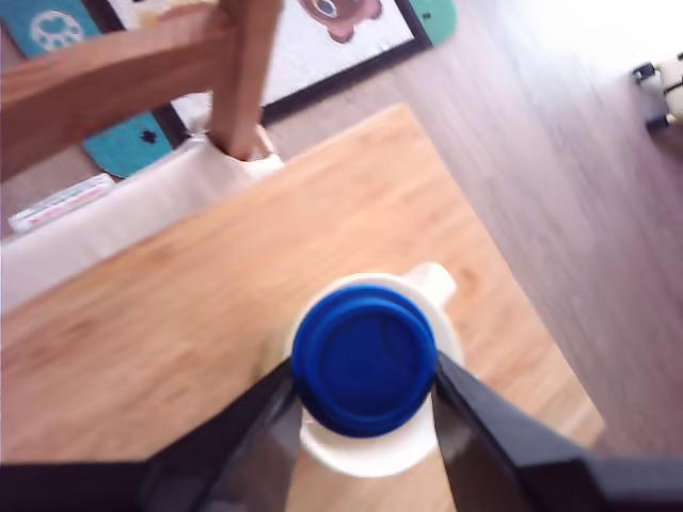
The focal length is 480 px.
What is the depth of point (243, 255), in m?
0.277
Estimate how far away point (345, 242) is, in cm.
30.3
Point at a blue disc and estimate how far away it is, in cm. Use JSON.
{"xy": [364, 352], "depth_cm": 11.7}
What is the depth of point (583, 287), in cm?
147.8
